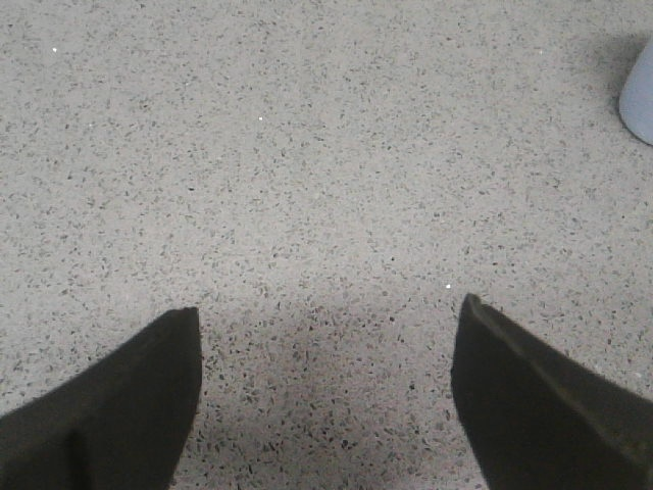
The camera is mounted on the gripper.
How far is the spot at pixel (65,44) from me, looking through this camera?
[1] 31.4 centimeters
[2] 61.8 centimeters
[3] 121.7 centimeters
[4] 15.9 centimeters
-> 1
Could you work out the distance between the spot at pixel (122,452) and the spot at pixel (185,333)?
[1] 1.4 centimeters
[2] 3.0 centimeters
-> 2
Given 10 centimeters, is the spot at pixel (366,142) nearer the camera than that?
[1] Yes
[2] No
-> 2
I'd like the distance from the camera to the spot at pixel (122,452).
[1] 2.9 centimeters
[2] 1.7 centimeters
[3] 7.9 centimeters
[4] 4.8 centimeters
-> 3
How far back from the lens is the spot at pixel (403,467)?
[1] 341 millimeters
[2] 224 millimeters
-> 2
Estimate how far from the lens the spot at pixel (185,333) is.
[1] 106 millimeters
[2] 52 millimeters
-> 1
